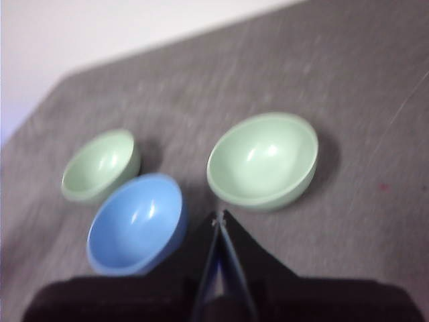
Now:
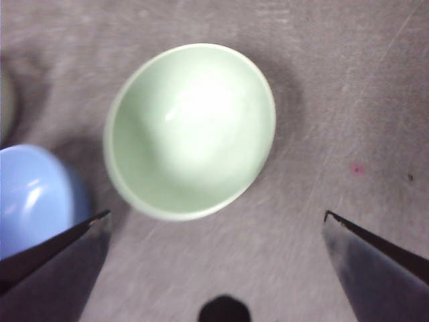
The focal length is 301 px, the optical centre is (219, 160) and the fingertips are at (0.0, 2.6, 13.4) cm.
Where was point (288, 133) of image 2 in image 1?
[330, 170]
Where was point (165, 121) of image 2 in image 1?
[243, 165]
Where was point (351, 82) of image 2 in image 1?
[371, 138]
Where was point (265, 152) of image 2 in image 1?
[311, 171]
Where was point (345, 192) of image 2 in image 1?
[376, 201]
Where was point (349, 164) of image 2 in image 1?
[377, 184]
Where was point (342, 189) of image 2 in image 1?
[374, 200]
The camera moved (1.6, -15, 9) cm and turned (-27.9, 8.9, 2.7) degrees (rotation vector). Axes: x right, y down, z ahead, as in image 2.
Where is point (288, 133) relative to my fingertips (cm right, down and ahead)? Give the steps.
Match in image 1: (330, 170)
Lens distortion: small
Corrected for the turn = (330, 170) rotated by (27.9, -8.9, -2.7) degrees = (285, 11)
Disparity in y = 11 - 133 = -122 px
Pixels from centre = 11 - 160 = -149 px
Depth = (focal length * move down - pixels from centre * move ahead) / disparity = (301 * (-15) - (-149) * 9) / (-122) = (-4515 - (-1341)) / (-122) = -3174 / (-122) = 26.0 cm
Right of the camera = (x - centre x) * depth / focal length = (288 - 219) * 26.0 / 301 = 6.0 cm
Down from the camera = (y - centre y) * depth / focal length = (133 - 160) * 26.0 / 301 = -2.3 cm
From the fingertips = (right, down, depth) - fingertips = (6.0, -2.3, 26.0) - (0.0, 2.6, 13.4) = (6.0, -4.9, 12.6) cm
Would the fingertips close on that exact spot? no
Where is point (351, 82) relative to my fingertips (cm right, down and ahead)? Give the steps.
Match in image 1: (371, 138)
Lens distortion: small
Corrected for the turn = (371, 138) rotated by (27.9, -8.9, -2.7) degrees = (331, -29)
Disparity in y = -29 - 82 = -111 px
Pixels from centre = -29 - 160 = -189 px
Depth = (focal length * move down - pixels from centre * move ahead) / disparity = (301 * (-15) - (-189) * 9) / (-111) = (-4515 - (-1701)) / (-111) = -2814 / (-111) = 25.4 cm
Right of the camera: about 11.0 cm
Down from the camera: about -6.5 cm
From the fingertips = (right, down, depth) - fingertips = (11.0, -6.5, 25.4) - (0.0, 2.6, 13.4) = (11.0, -9.1, 12.0) cm
Would the fingertips close on that exact spot? no
